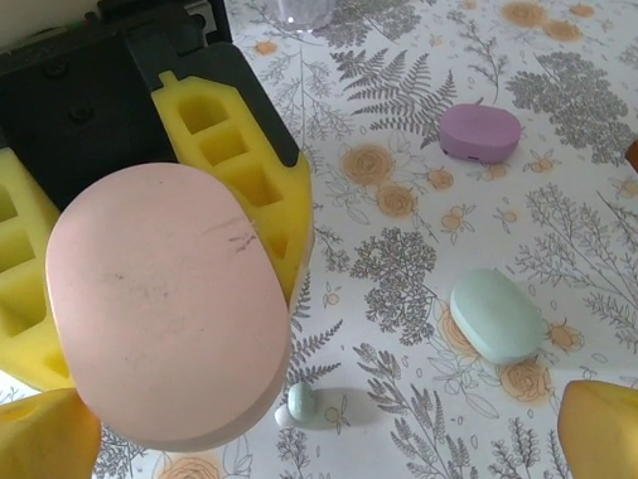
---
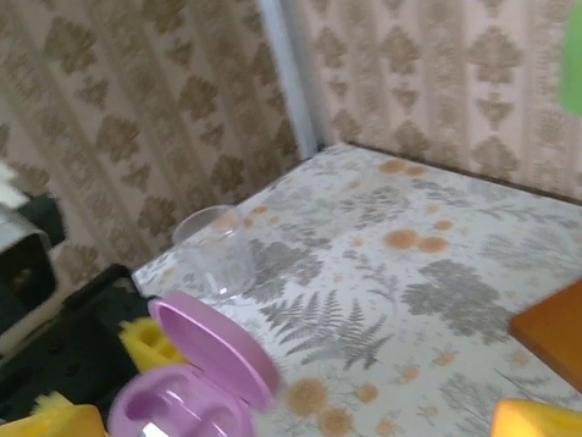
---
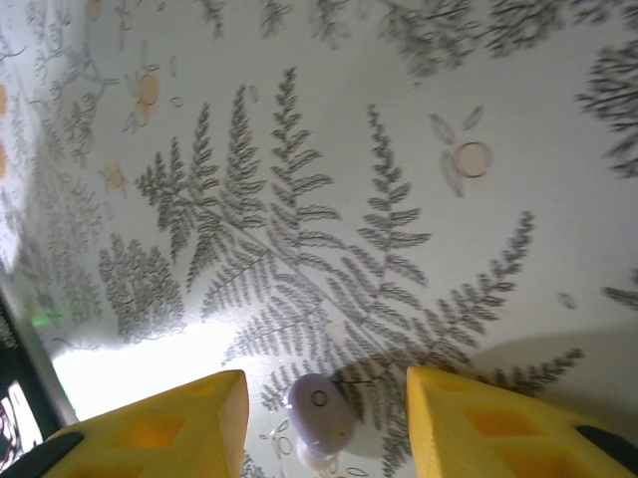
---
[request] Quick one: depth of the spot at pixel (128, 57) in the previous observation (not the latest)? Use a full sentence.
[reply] The estimated depth of the spot at pixel (128, 57) in the previous observation (not the latest) from the camera is 68.0 cm.
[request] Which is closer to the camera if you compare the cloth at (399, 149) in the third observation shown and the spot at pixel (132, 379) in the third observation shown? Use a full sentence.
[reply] Between the spot at pixel (132, 379) in the third observation shown and the cloth at (399, 149) in the third observation shown, the nearer to the camera turns out to be the cloth at (399, 149) in the third observation shown.
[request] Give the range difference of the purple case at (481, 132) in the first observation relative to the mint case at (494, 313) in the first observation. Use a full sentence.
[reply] Subtracting the depth of the mint case at (494, 313) in the first observation from that of the purple case at (481, 132) in the first observation gives 7.3 cm.
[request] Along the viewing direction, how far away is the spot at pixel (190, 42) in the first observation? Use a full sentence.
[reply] The spot at pixel (190, 42) in the first observation appears at a camera distance of 12.5 cm.
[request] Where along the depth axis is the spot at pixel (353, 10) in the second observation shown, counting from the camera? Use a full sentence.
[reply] The depth of the spot at pixel (353, 10) in the second observation shown is 69.7 cm.
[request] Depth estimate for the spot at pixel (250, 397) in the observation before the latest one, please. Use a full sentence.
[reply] The range from the camera to the spot at pixel (250, 397) in the observation before the latest one is 16.2 cm.
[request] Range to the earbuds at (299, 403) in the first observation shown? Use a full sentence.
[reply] In camera coordinates, the earbuds at (299, 403) in the first observation shown has a depth of 28.4 cm.
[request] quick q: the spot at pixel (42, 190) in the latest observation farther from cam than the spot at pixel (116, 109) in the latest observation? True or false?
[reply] True
